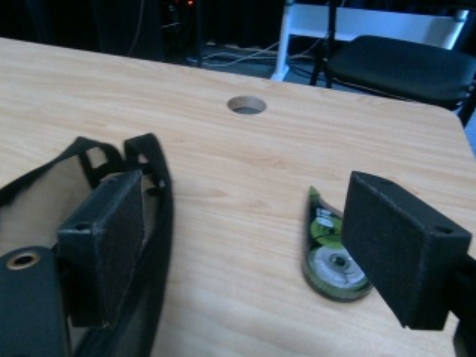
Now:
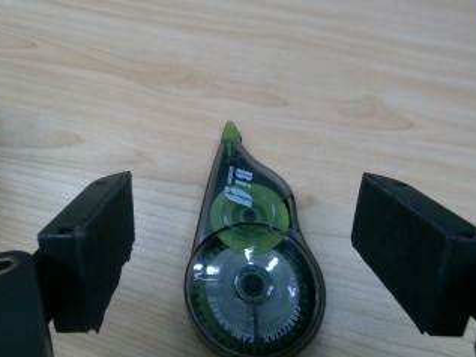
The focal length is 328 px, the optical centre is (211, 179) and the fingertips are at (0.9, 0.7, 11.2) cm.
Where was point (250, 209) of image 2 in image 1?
[331, 228]
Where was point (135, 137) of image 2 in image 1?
[255, 193]
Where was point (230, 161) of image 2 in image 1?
[316, 205]
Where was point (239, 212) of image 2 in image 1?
[326, 229]
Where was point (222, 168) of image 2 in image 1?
[312, 209]
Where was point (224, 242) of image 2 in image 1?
[320, 242]
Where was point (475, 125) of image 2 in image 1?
[456, 194]
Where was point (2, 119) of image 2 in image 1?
[176, 181]
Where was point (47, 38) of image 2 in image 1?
[189, 137]
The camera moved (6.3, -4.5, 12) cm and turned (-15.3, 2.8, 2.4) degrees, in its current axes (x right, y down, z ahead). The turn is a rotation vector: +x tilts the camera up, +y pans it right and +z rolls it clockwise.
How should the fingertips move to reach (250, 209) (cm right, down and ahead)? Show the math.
Same point in image 1: (331, 228)
Lens distortion: small
With the camera's turn undone = (331, 228) rotated by (15.3, -2.8, -2.4) degrees = (313, 135)
Disparity in y = 135 - 209 = -74 px
Pixels from centre = 135 - 179 = -44 px
Depth = (focal length * move down - pixels from centre * move ahead) / disparity = (328 * (-4.5) - (-44) * 12) / (-74) = (-1476 - (-528)) / (-74) = -948 / (-74) = 12.8 cm
Right of the camera = (x - centre x) * depth / focal length = (250 - 211) * 12.8 / 328 = 1.5 cm
Down from the camera = (y - centre y) * depth / focal length = (209 - 179) * 12.8 / 328 = 1.2 cm
Offset = (right, down, depth) - fingertips = (1.5, 1.2, 12.8) - (0.9, 0.7, 11.2) = (0.6, 0.5, 1.6) cm
Between the fingers? maybe
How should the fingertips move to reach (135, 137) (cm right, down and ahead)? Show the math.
Same point in image 1: (255, 193)
Lens distortion: small
With the camera's turn undone = (255, 193) rotated by (15.3, -2.8, -2.4) degrees = (238, 103)
Disparity in x = 238 - 135 = 103 px
Pixels from centre = 238 - 211 = 27 px
Depth = (focal length * move right - pixels from centre * move ahead) / disparity = (328 * 6.3 - 27 * 12) / 103 = (2066.4 - 324) / 103 = 1742.4 / 103 = 16.9 cm
Right of the camera = (x - centre x) * depth / focal length = (135 - 211) * 16.9 / 328 = -3.9 cm
Down from the camera = (y - centre y) * depth / focal length = (137 - 179) * 16.9 / 328 = -2.2 cm
Offset = (right, down, depth) - fingertips = (-3.9, -2.2, 16.9) - (0.9, 0.7, 11.2) = (-4.8, -2.9, 5.7) cm
Between the fingers? no
